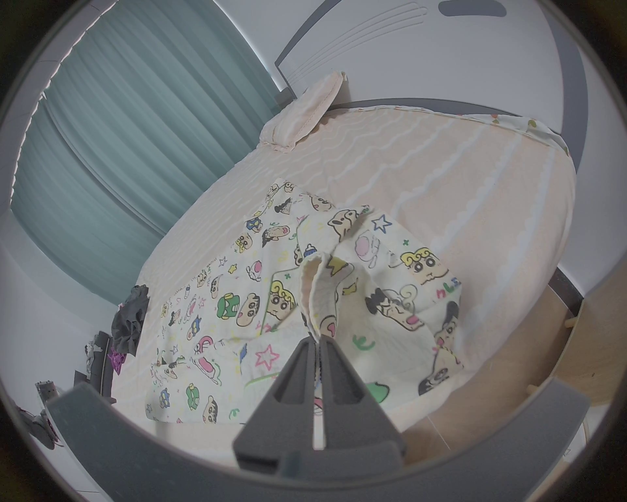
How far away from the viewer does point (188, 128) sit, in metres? 0.998 metres
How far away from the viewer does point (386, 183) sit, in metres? 0.245 metres
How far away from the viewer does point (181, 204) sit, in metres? 1.306 metres
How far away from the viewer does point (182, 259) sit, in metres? 0.542 metres
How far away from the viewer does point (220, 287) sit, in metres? 0.299 metres
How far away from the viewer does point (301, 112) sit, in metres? 0.568 metres
